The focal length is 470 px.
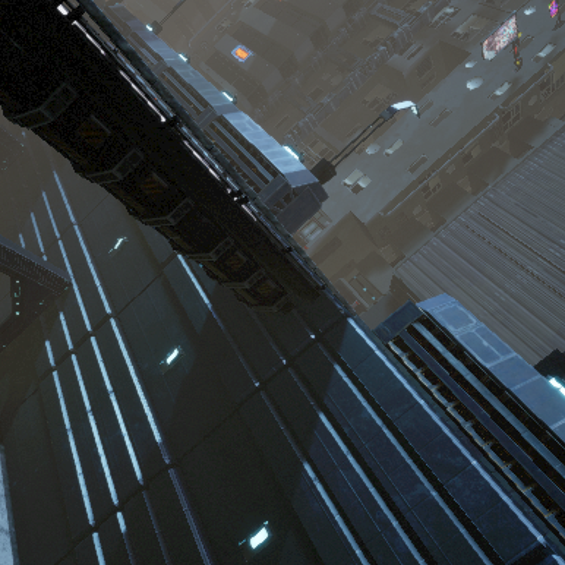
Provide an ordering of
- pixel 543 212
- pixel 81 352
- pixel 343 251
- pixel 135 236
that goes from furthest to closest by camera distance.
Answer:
1. pixel 343 251
2. pixel 543 212
3. pixel 135 236
4. pixel 81 352

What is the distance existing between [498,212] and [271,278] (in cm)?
1559

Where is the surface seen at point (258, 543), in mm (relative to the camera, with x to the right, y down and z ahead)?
(-540, 5763, 9926)

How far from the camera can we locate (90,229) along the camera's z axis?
19.0 m

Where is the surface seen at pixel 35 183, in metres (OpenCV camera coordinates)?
(-12.15, -4.79, 22.80)

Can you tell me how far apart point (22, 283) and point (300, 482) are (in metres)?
12.6

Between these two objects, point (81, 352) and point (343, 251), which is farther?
point (343, 251)

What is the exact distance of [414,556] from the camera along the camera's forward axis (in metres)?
8.40

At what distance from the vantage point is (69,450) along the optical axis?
537 inches

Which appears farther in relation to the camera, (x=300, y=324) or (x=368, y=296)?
(x=368, y=296)

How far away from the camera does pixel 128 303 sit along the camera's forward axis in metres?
15.8

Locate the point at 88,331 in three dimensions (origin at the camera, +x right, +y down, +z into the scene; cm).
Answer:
(-671, 173, 1577)

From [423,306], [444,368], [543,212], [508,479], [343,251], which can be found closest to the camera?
[508,479]

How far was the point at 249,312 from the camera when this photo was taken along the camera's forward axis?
12847mm

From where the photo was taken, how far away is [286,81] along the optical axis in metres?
36.0

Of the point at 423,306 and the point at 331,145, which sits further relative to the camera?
the point at 331,145

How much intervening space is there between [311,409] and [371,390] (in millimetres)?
1466

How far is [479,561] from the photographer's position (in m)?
7.95

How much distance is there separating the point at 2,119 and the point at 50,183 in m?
11.0

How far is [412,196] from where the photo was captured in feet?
91.7

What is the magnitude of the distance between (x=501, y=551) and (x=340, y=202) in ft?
78.9

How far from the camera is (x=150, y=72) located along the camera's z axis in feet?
19.4

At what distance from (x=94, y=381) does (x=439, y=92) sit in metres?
26.7
